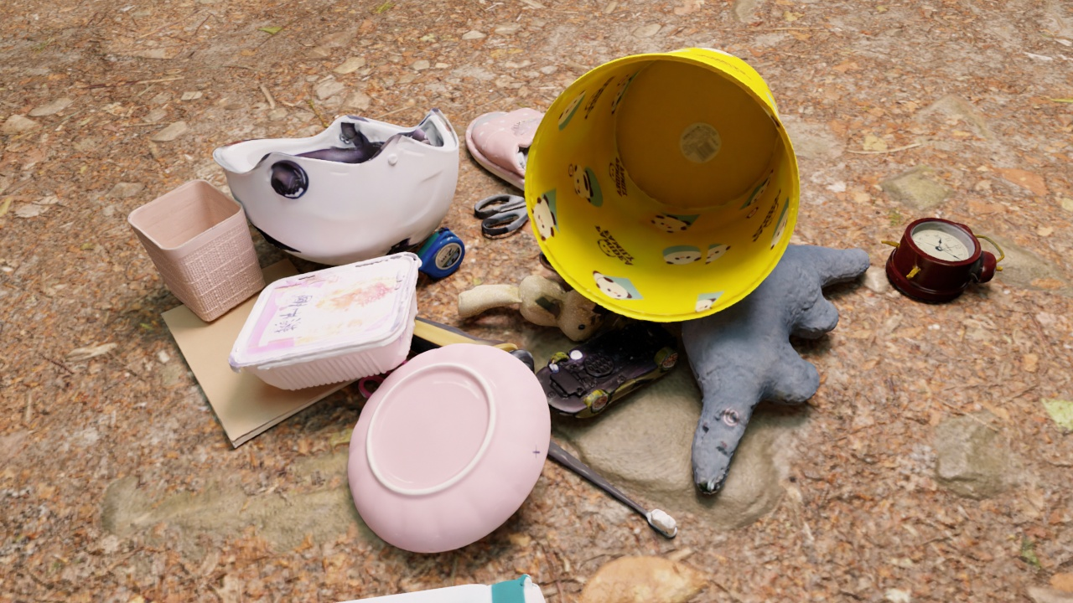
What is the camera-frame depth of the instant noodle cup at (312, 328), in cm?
74.1
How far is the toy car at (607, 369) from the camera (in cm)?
73.9
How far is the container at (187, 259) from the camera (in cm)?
81.1
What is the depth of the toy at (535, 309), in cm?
79.4
